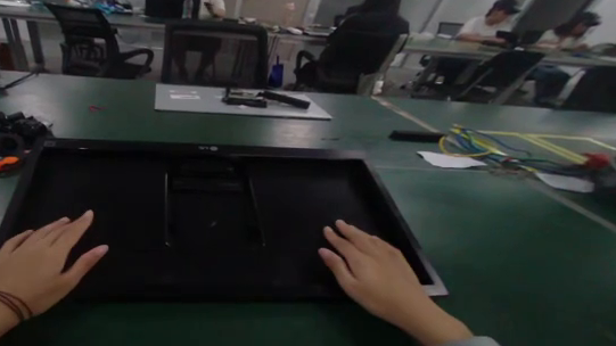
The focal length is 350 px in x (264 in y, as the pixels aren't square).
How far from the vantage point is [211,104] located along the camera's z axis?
0.97m

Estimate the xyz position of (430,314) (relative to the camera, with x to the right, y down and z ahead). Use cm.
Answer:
(10.1, 16.4, 34.0)

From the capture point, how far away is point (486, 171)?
91.8 centimetres

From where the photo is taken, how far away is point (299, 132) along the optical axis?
0.94 meters

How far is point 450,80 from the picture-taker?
19.590ft

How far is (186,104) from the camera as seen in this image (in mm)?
927

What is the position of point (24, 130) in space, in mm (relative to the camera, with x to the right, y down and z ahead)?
(-505, -112, 538)

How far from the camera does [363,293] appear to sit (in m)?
0.35

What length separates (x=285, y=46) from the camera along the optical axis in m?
6.65

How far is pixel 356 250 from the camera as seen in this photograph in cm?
40.7

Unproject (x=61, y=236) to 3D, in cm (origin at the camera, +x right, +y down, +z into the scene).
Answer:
(-23.7, 8.0, 28.7)

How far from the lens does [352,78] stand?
3167 millimetres
